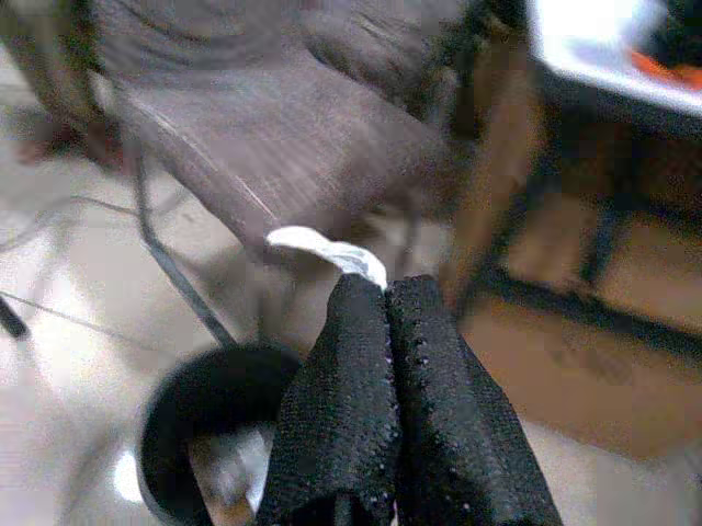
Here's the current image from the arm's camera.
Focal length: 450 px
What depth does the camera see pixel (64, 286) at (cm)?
88.4
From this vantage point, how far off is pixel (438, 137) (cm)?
75.2
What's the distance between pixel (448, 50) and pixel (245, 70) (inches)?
22.8
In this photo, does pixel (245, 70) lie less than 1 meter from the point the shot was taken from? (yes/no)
Yes.
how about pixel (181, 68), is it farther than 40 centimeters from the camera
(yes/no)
Yes.
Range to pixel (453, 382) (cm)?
6.3
